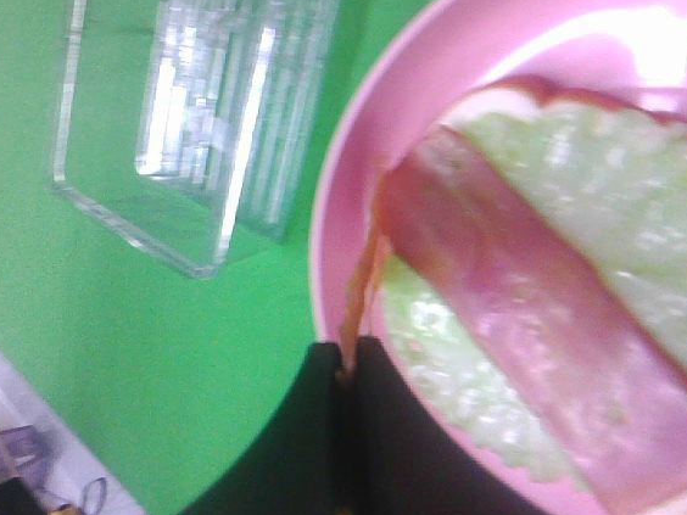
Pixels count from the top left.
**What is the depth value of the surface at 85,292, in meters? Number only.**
0.396

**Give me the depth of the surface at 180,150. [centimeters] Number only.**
31.4

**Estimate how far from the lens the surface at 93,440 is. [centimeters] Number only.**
41.9

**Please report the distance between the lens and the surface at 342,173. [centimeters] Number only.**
22.2

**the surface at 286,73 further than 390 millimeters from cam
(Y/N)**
N

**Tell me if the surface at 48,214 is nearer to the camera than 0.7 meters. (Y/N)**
Y

